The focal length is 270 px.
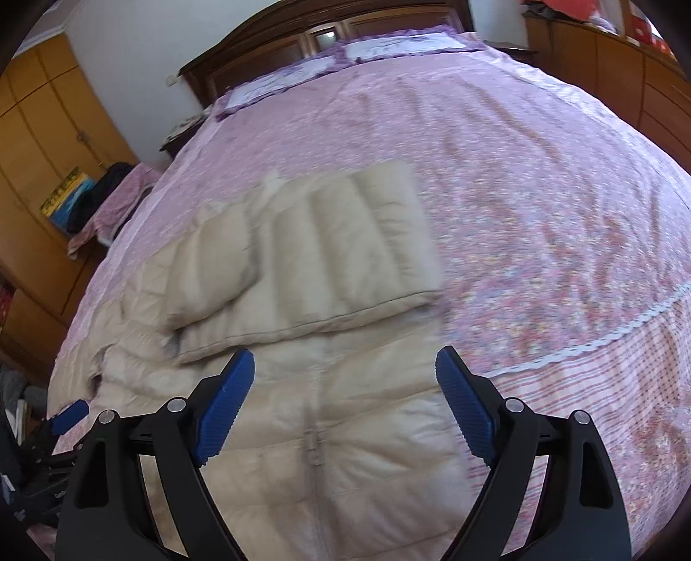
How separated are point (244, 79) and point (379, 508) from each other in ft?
6.577

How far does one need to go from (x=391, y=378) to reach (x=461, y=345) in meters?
0.058

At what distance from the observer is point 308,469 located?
0.444 feet

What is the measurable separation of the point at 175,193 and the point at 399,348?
2.453ft

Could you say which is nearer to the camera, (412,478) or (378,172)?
(412,478)

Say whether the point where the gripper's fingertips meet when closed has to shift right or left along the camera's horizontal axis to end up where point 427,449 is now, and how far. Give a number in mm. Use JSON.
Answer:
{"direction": "right", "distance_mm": 45}

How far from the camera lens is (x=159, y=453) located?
0.150 feet

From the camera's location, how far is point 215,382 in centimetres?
8.3

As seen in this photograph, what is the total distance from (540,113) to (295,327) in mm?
576

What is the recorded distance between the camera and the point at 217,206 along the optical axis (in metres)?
0.385

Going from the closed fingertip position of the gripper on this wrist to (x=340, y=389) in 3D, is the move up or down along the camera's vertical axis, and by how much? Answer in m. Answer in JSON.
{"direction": "down", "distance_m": 0.030}

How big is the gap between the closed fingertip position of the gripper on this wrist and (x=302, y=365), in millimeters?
62

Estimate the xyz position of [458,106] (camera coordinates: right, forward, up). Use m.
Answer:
(0.228, 0.407, 0.348)

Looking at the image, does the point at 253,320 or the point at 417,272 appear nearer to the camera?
the point at 417,272

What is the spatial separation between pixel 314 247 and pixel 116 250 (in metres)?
0.696

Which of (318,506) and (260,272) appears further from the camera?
(260,272)

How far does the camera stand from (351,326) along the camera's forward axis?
18.1 centimetres

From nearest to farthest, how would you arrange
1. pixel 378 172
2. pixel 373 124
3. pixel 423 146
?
pixel 378 172
pixel 423 146
pixel 373 124

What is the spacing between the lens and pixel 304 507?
0.118 m

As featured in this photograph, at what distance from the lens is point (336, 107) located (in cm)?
56.5

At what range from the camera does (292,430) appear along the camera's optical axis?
153 mm

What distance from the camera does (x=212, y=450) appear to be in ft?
0.210

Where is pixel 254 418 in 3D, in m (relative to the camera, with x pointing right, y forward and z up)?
(-0.062, 0.162, -0.095)

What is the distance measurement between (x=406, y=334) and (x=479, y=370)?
57mm

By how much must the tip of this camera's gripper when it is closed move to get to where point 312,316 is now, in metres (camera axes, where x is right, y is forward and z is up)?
(-0.023, 0.056, 0.013)

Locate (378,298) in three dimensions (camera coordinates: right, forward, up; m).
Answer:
(0.022, 0.171, -0.010)

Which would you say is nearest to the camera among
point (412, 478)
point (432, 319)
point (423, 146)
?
point (412, 478)
